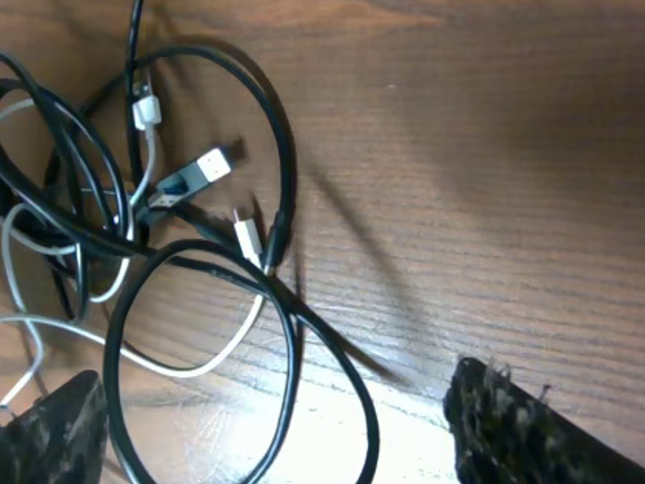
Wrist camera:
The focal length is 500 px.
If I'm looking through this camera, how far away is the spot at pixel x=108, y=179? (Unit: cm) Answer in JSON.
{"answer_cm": 26.2}

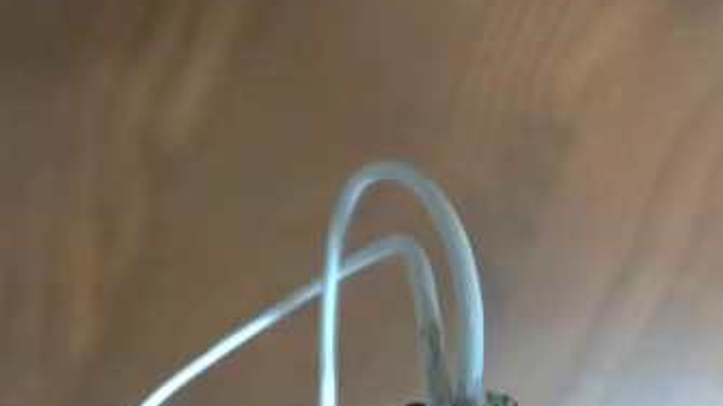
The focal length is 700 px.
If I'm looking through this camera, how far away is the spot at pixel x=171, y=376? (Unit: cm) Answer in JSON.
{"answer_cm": 35.4}

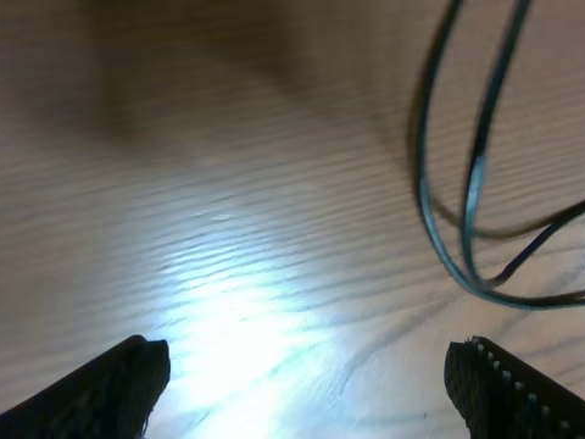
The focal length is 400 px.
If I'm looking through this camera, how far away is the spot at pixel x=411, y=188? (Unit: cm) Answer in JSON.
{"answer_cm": 19.6}

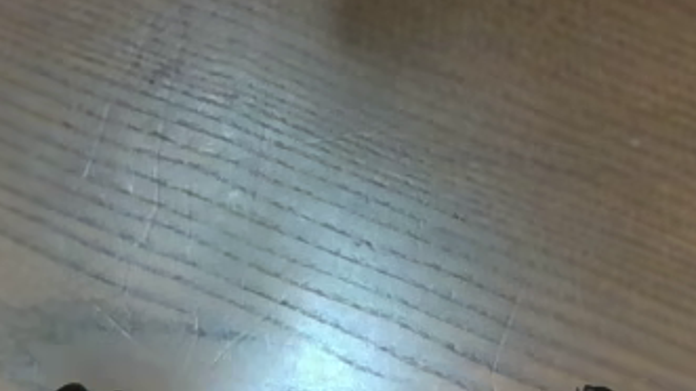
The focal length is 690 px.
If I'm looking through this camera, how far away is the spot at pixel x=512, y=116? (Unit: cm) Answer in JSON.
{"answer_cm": 19.2}

